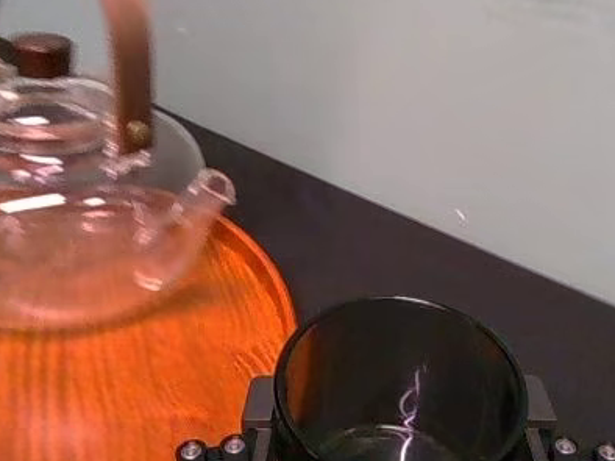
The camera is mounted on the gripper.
Q1. How far is the spot at pixel (348, 396) from where the picture was taken in cm?
A1. 20.0

Q2. does the spot at pixel (284, 314) sit closer to the lens than the spot at pixel (409, 330) does
True or false?
A2. False

Q3. What's the spatial distance between the spot at pixel (348, 166) and the spot at pixel (409, 330) in cm?
A3. 28.4

Q4. Give an estimate of the distance between the spot at pixel (348, 396) and the spot at pixel (281, 166). Answer in cm.
A4. 31.6

Q5. Determine the distance from the spot at pixel (570, 280) to the spot at pixel (284, 314). Answer in cm.
A5. 19.0

